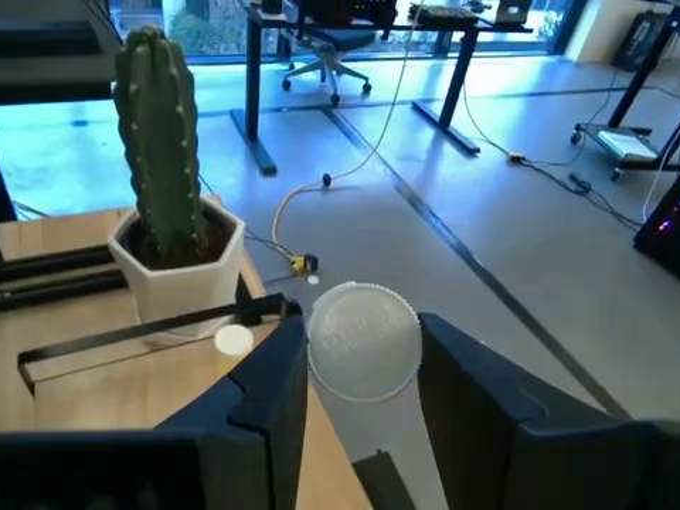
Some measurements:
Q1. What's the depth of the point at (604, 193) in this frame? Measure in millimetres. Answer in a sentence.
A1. Relative to the camera, the point at (604, 193) sits at a depth of 2852 millimetres.

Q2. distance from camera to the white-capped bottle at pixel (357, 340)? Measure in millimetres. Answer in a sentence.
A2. The z-distance from the camera to the white-capped bottle at pixel (357, 340) is 101 millimetres.

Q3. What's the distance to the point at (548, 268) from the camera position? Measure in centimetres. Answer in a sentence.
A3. The point at (548, 268) has a depth from the camera of 220.2 centimetres.

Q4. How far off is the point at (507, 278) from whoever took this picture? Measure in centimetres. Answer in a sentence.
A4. The point at (507, 278) has a depth from the camera of 210.1 centimetres.

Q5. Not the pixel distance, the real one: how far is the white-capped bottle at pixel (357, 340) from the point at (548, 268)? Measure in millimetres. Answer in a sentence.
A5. A straight line from the white-capped bottle at pixel (357, 340) to the point at (548, 268) would be 2318 millimetres long.

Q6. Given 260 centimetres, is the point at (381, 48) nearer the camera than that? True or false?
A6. false

